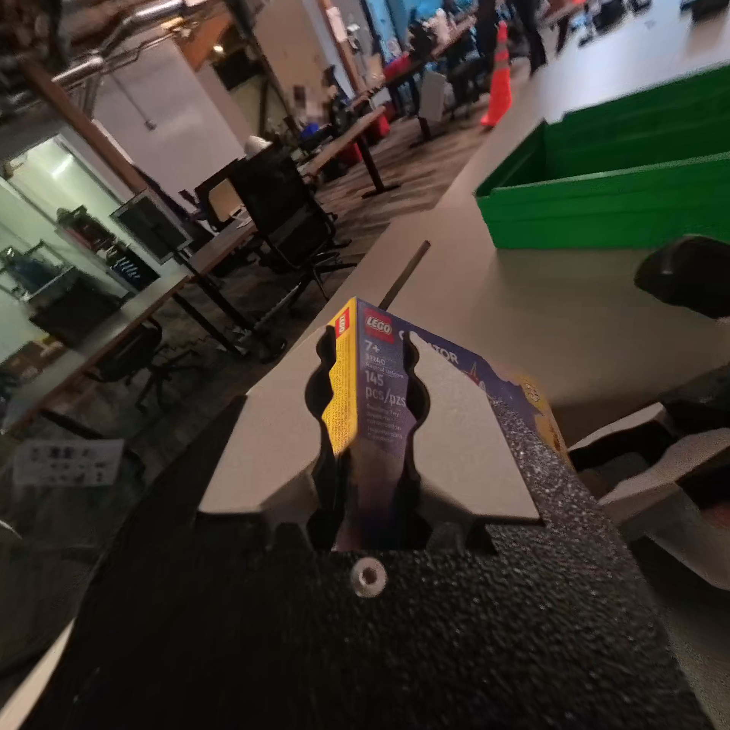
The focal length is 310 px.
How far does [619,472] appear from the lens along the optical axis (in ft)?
0.735

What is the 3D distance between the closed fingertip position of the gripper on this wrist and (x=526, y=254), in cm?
42.3

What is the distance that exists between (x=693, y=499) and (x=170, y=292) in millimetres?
2292

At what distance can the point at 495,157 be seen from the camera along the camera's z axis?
90.4cm

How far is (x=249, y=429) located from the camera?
0.269ft

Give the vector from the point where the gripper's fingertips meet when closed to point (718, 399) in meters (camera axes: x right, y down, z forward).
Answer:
(0.193, 0.034, 0.015)

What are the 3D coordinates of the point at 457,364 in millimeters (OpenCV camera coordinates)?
(59, 0, 195)

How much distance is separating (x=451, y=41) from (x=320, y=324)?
177.04 inches

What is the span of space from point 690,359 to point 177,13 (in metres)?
6.904

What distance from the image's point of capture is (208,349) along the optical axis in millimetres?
2880

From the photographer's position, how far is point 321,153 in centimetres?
281.0

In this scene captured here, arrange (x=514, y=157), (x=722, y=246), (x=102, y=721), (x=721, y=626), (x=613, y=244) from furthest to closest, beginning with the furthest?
(x=514, y=157)
(x=613, y=244)
(x=721, y=626)
(x=722, y=246)
(x=102, y=721)

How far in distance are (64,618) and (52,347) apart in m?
3.848

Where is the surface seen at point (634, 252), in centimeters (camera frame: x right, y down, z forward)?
(32.6, -13.6, 37.0)

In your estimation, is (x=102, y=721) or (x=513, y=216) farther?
(x=513, y=216)

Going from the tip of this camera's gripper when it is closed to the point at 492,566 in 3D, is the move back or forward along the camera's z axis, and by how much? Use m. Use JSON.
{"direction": "back", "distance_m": 0.101}

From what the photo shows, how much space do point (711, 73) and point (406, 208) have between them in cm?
272.5

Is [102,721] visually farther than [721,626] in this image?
No

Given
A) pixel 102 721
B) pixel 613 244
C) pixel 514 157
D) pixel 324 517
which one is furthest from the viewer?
pixel 514 157

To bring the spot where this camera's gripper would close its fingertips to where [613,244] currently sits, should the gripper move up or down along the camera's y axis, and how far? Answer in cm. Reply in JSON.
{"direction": "up", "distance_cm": 13.6}

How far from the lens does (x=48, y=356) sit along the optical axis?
3831 millimetres

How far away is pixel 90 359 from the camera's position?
1704mm

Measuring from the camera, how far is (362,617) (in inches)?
1.78

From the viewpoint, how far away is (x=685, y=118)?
1.296 ft

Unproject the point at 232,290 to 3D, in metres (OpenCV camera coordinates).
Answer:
(-1.627, -0.920, 3.771)

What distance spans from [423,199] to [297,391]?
10.325 feet
